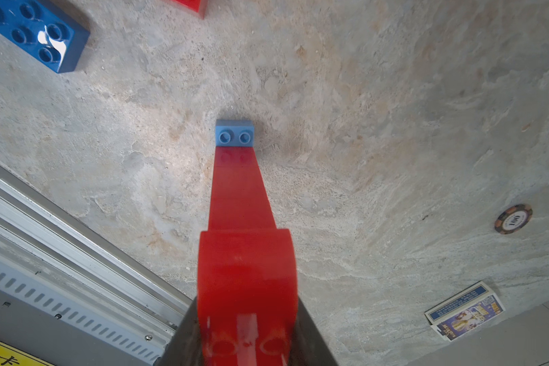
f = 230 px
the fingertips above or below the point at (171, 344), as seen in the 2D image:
above
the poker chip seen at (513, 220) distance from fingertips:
0.37 m
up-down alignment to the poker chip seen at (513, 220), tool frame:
down by 0.08 m
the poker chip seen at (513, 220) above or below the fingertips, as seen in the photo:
above
